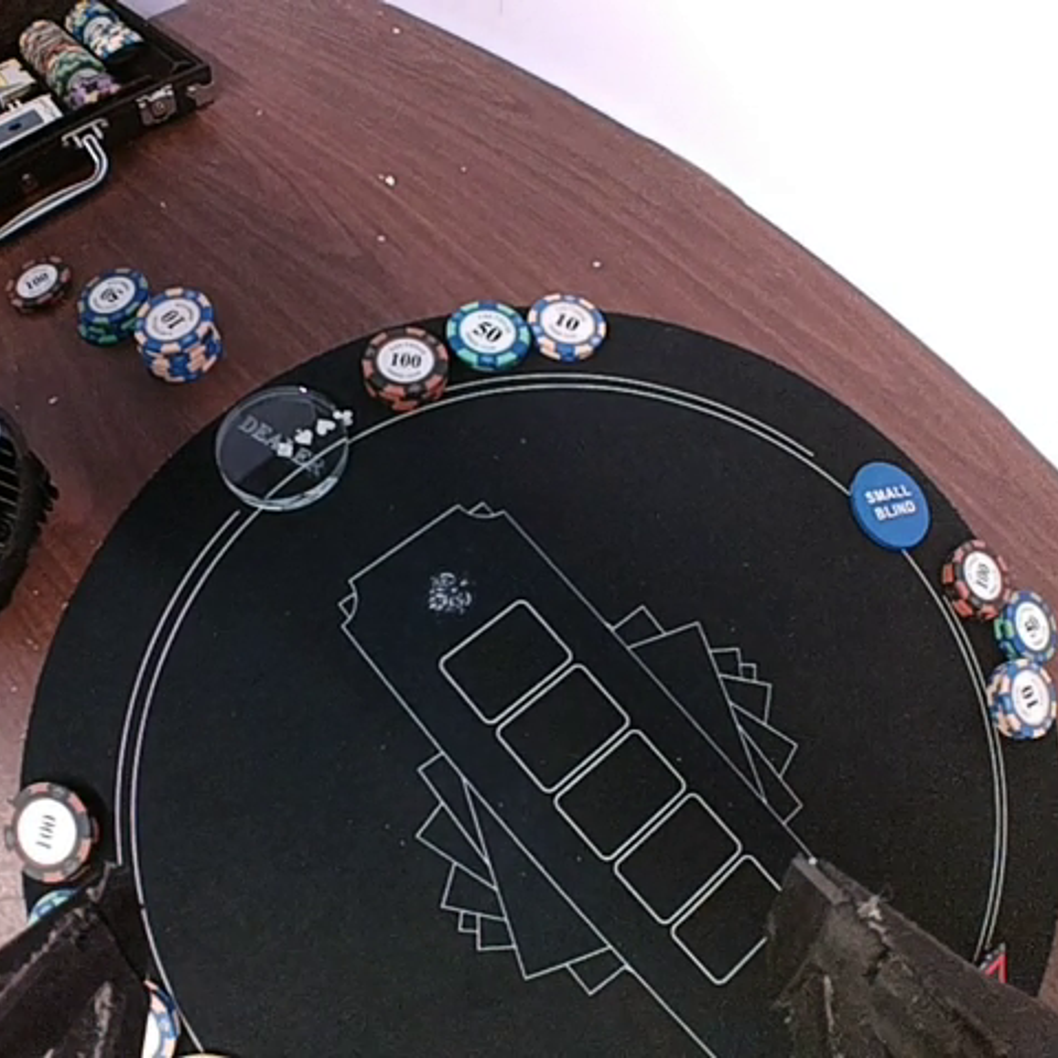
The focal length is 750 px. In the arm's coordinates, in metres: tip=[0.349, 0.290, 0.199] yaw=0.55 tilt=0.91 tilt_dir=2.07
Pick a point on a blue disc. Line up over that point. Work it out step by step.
Blue disc: at (887, 497)
Spot straight below the gripper: (434, 907)
Error right in the picture ~ 0.230 m
Error up in the picture ~ 0.176 m
Picture right, in the arm's axes = (cos(yaw), sin(yaw)) = (cos(0.55), sin(0.55)) = (0.853, 0.523)
Picture up, in the arm's axes = (-sin(yaw), cos(yaw)) = (-0.523, 0.853)
Move = error right * picture right + error up * picture up = 0.230 * (0.853, 0.523) + 0.176 * (-0.523, 0.853) = (0.104, 0.270) m
Target = tip + move = (0.349, 0.290) + (0.104, 0.270) = (0.453, 0.560) m
Distance to move = sqrt(0.104**2 + 0.270**2) = 0.289 m
Lined up before moving (within 0.02 m)? 0.289 >= 0.02, so no
